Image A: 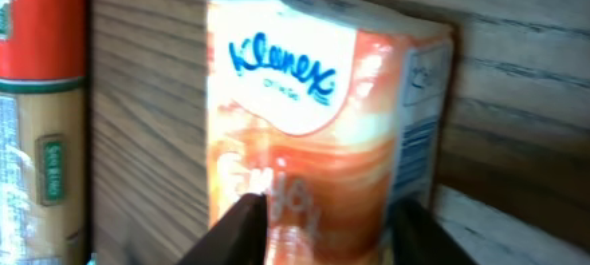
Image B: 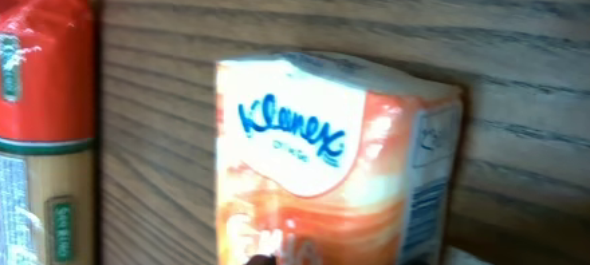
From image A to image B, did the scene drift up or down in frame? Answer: down
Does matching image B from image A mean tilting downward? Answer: no
